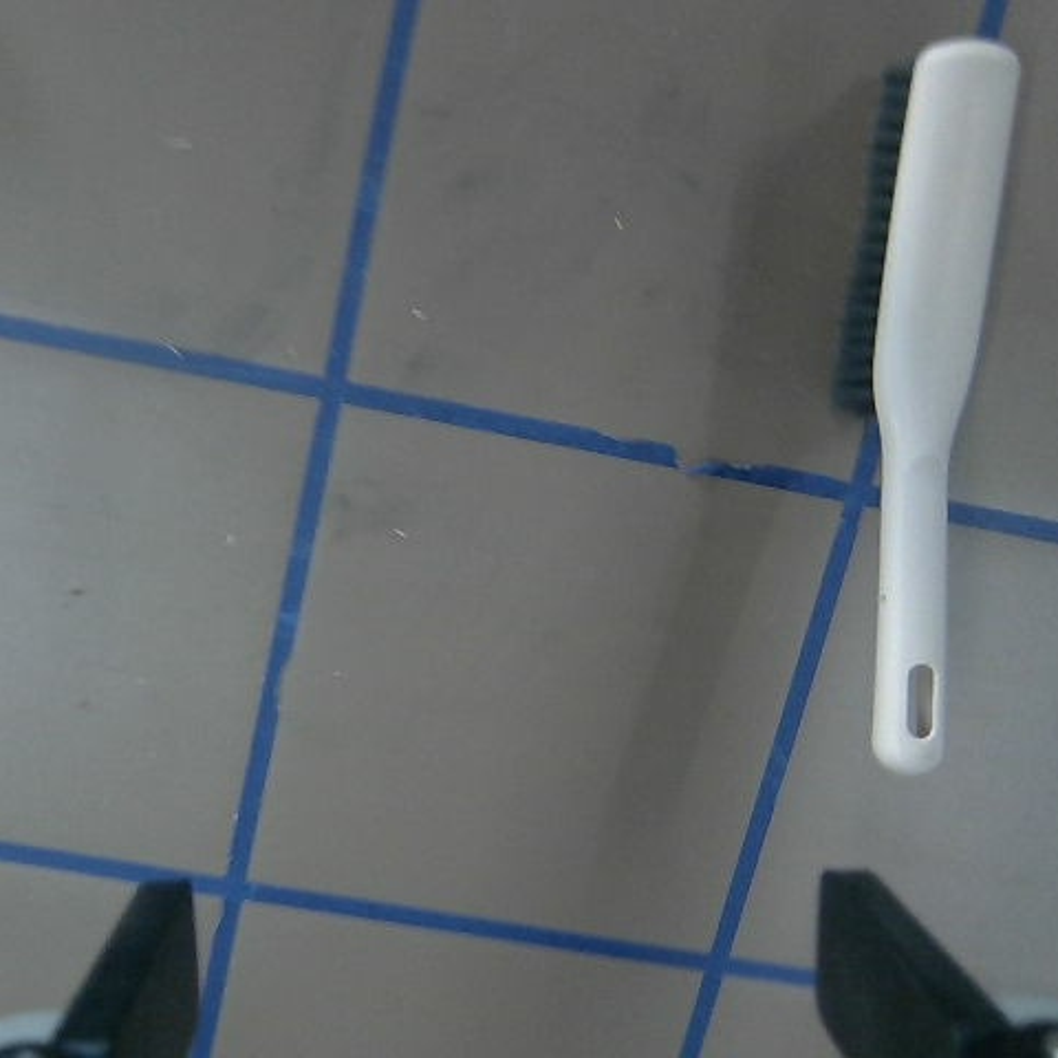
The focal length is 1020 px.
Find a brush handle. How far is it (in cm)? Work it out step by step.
Pixel: (953, 164)
Endpoints: (875, 398), (963, 408)
Span in pixels = sqrt((963 - 875)^2 + (408 - 398)^2) = 89 px
True span: about 3.5 cm
Distance from the camera = focal length * true span / span in pixels = 1020 * 3.5 / 89 = 40.1 cm
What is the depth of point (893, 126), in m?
0.422
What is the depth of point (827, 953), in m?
0.141
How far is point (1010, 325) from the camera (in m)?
0.443
